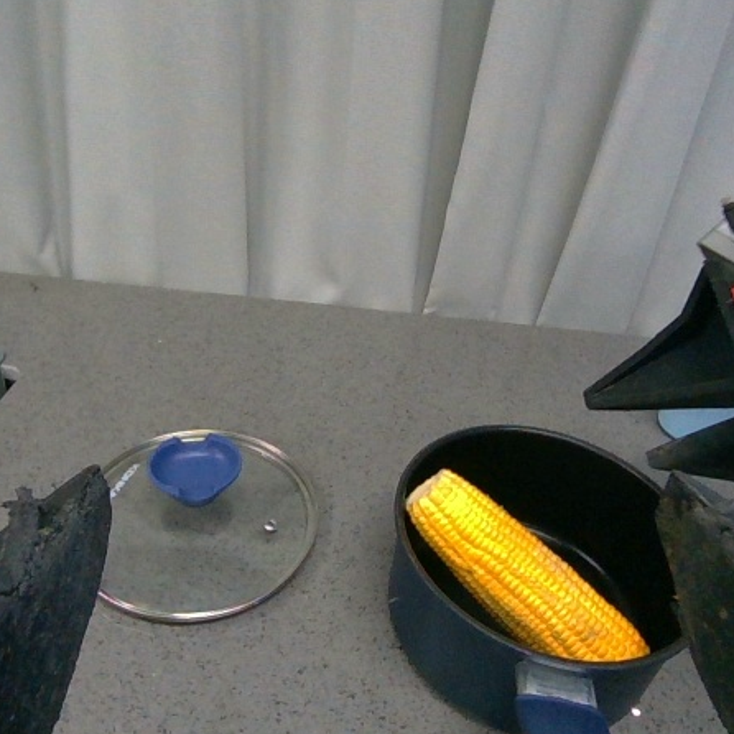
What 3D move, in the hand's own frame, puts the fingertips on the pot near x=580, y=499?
Right by 16.2 cm, then down by 22.2 cm, then forward by 25.2 cm.
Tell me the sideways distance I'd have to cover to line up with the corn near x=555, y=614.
Right by 11.2 cm.
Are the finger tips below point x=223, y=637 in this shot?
No.
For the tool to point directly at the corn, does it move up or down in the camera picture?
Down.
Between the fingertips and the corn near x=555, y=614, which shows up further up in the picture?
The fingertips.
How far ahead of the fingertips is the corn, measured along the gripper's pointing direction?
15.0 cm.
